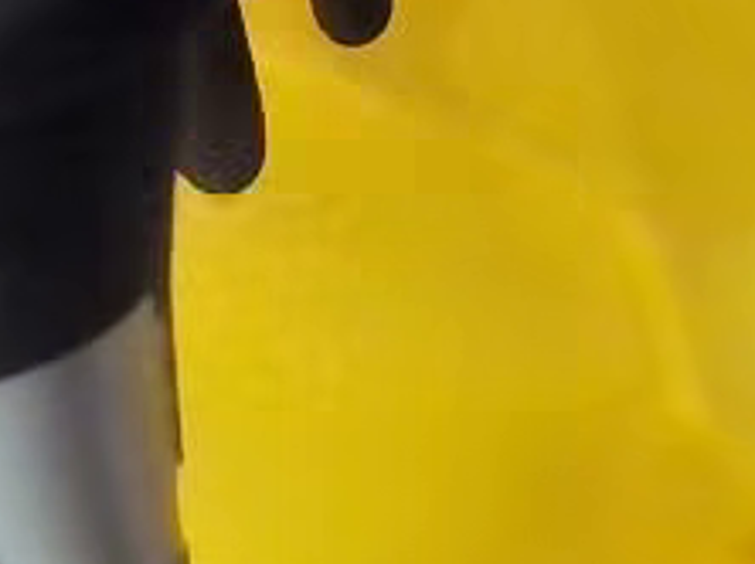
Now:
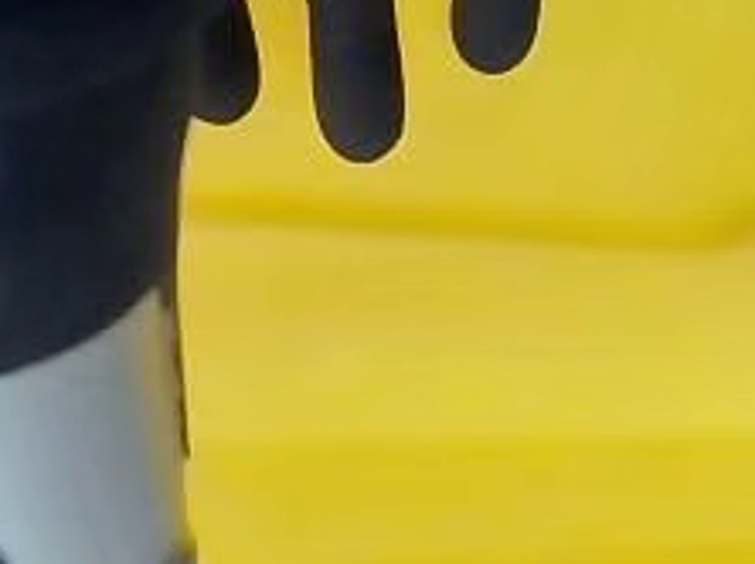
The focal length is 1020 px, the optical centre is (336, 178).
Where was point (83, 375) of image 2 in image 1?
on the gripper
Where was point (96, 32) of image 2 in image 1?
on the gripper
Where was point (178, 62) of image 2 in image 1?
on the gripper
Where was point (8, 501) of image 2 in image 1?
on the gripper
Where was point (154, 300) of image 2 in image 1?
on the gripper
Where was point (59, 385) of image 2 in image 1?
on the gripper
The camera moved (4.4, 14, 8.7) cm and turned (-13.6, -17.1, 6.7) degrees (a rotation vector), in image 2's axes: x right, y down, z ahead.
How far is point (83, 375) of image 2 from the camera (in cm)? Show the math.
Match in image 1: it moves with the camera, so can't triangulate
Depth ≈ 6.3 cm
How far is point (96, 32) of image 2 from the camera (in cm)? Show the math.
Match in image 1: it moves with the camera, so can't triangulate
Depth ≈ 5.2 cm
